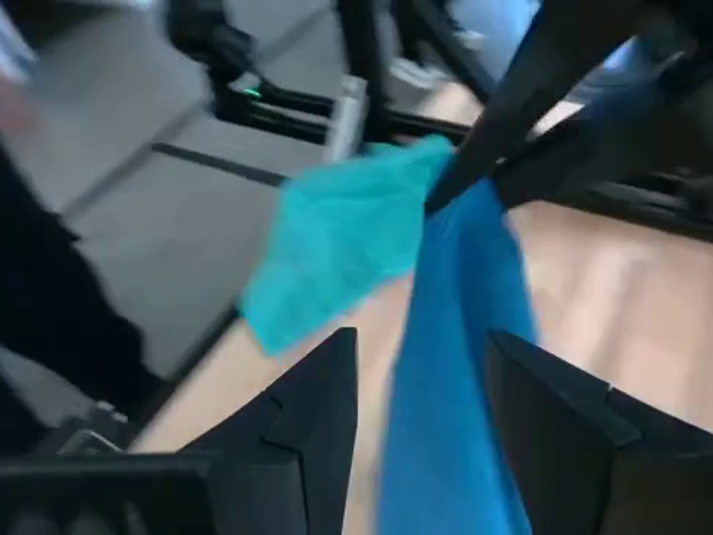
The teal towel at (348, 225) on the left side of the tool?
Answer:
Yep
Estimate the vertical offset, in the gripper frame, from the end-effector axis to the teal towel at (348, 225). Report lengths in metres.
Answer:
Move the gripper 0.082 metres down.
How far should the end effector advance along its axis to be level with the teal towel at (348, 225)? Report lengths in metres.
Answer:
Still 0.390 metres.
